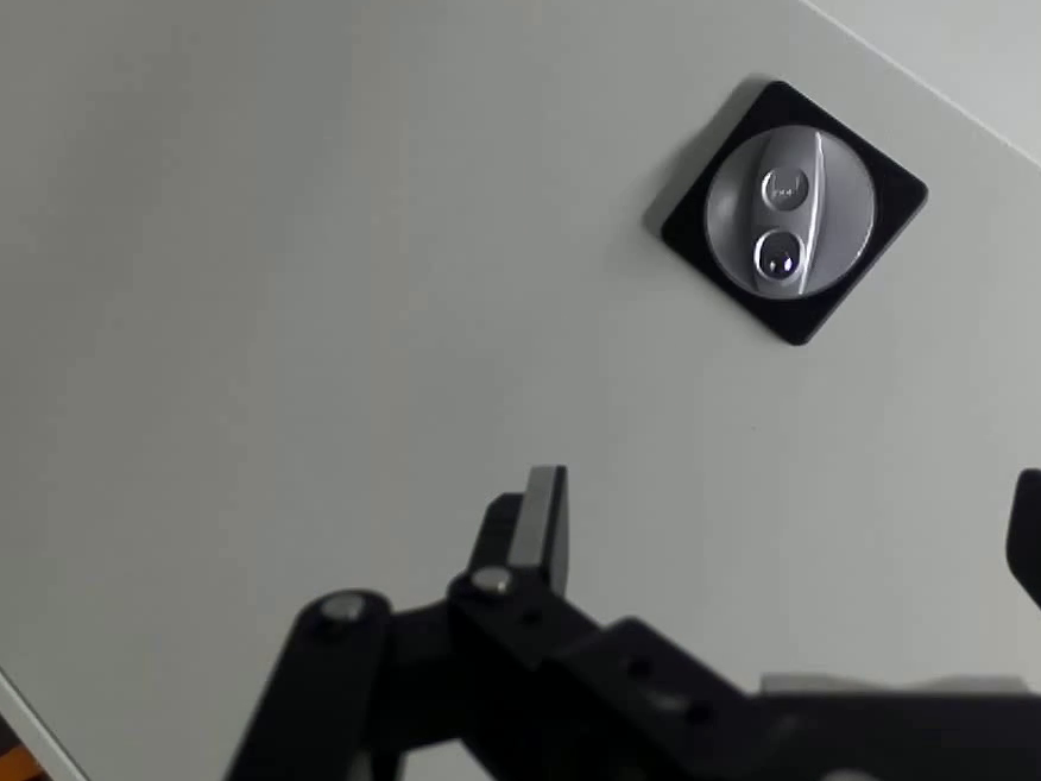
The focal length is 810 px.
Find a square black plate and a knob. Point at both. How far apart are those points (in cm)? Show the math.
Square black plate: pixel (799, 320), depth ~ 38.8 cm
Knob: pixel (792, 211), depth ~ 37.3 cm
Difference in the image plane ~ 4.9 cm
Depth difference = 38.8 - 37.3 = 1.5 cm
Total distance = sqrt(difference in the image plane**2 + depth difference**2) = sqrt(4.9**2 + 1.5**2) = 5.1 cm
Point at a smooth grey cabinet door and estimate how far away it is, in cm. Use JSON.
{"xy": [352, 326], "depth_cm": 46.1}
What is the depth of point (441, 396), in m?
0.447
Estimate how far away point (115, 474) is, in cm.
51.4
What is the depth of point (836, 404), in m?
0.387
